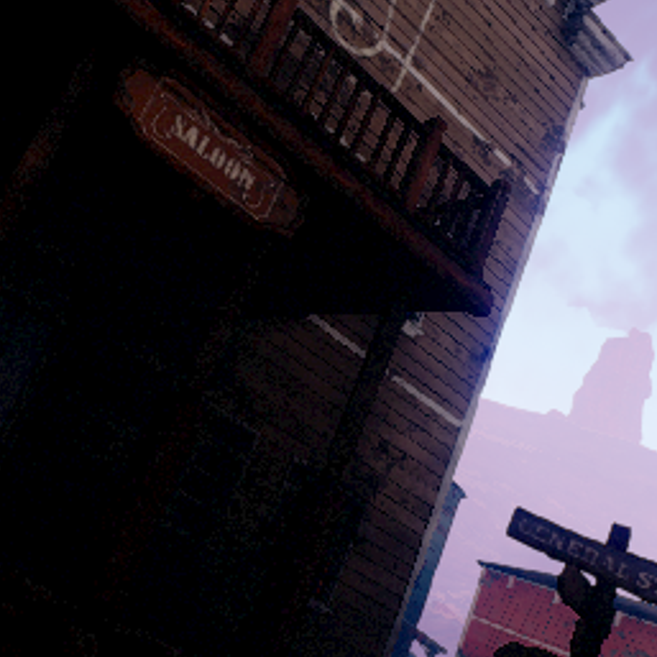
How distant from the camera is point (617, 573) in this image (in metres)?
7.47

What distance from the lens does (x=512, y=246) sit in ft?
44.1

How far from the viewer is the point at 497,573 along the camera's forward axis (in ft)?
118

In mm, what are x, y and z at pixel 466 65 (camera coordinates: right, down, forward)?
(1914, -4012, 12837)

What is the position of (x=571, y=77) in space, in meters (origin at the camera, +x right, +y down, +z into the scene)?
(3.78, -4.21, 14.52)

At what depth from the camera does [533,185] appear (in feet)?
45.2

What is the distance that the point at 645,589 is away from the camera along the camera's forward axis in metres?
7.39

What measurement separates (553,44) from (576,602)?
9.89 m

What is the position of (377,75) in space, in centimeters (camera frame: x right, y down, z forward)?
(56, -355, 1158)

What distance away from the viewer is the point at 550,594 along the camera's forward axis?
34525 millimetres

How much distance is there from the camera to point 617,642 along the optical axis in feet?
107

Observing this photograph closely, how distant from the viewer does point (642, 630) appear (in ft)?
107

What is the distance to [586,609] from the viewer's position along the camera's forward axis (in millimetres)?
7431

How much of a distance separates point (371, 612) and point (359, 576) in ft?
1.73

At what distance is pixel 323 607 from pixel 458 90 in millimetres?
7558
